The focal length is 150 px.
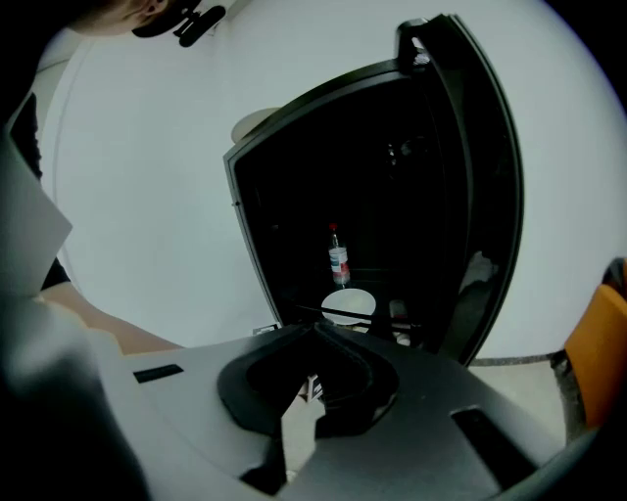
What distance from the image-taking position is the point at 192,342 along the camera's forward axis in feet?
1.833

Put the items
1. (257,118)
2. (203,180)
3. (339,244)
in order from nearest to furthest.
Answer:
(257,118)
(339,244)
(203,180)

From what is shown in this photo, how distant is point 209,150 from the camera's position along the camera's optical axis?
2.017ft

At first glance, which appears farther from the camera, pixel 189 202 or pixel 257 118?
pixel 189 202

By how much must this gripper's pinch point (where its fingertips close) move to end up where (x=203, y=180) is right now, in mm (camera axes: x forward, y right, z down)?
(520, -572, -423)

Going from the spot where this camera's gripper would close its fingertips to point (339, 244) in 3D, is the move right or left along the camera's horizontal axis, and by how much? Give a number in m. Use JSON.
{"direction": "right", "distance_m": 0.093}

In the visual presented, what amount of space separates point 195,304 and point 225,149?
85.8cm

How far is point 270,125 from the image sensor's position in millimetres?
176

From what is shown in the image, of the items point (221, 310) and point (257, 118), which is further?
point (221, 310)

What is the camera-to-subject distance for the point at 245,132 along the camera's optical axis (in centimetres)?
19.7

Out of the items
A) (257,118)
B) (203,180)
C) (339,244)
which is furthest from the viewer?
(203,180)

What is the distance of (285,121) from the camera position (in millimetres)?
163

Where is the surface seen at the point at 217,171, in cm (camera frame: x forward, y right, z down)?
(66.9, -53.0, -43.5)

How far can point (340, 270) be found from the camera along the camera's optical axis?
0.505m

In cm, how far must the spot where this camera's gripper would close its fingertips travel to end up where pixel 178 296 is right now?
77.0

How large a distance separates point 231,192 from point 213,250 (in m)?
0.547

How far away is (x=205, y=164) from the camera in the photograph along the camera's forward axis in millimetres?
619

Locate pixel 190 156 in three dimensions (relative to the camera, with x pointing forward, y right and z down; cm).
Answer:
(55.7, -64.1, -49.4)

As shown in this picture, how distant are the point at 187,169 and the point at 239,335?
3.132 feet

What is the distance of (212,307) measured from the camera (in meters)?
0.651

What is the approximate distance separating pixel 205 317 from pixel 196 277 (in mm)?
213

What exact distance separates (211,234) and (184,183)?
0.300 meters

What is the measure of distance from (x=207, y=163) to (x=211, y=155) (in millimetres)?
59

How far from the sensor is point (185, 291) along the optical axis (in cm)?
55.9

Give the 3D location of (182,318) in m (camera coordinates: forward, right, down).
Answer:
(0.536, -0.630, 0.325)

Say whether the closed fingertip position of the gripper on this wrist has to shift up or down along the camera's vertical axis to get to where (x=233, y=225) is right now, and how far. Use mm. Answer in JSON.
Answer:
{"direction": "up", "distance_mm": 195}
